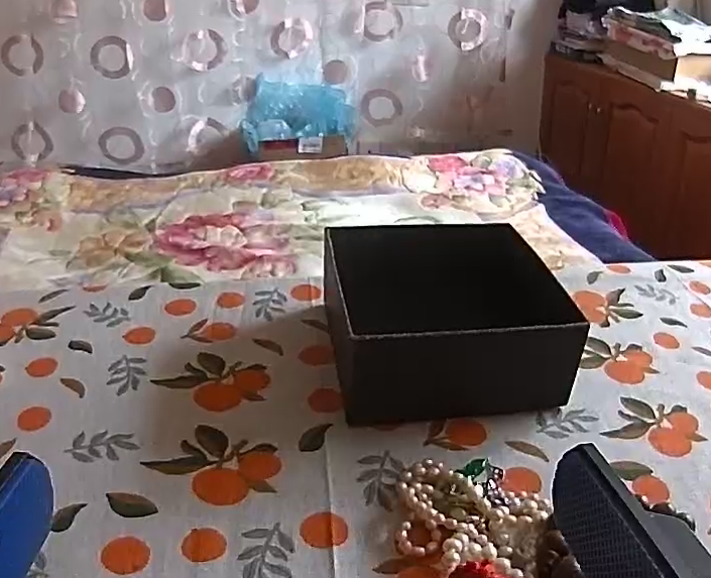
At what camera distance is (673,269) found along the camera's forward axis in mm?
491

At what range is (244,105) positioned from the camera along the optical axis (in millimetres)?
2123

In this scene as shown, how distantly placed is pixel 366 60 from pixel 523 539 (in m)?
2.10

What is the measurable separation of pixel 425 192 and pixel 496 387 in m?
1.16

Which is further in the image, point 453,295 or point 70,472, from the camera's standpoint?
point 453,295

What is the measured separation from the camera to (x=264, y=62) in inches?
81.53

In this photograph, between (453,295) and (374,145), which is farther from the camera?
(374,145)

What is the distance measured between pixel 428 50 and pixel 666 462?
2072mm

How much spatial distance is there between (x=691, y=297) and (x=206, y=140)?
1.93 meters

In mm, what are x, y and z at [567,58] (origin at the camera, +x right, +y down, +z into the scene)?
(815, -864, 2142)

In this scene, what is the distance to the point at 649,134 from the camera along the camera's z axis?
176.0 centimetres

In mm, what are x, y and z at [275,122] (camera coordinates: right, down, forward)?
(-270, -574, 2076)

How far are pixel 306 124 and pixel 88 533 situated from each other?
1.87 metres

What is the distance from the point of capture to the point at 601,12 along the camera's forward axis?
1.95 meters

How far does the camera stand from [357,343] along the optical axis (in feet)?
0.96

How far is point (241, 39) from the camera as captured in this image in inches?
79.28

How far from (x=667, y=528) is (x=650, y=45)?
6.481 feet

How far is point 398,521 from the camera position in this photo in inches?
10.51

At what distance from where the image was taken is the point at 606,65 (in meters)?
1.96

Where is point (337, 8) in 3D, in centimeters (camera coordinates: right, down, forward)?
(-5.1, -98.9, 203.8)

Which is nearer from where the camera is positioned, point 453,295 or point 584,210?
point 453,295

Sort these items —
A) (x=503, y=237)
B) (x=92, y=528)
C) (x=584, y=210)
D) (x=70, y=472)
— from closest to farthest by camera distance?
1. (x=92, y=528)
2. (x=70, y=472)
3. (x=503, y=237)
4. (x=584, y=210)

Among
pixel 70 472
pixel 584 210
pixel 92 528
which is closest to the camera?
pixel 92 528
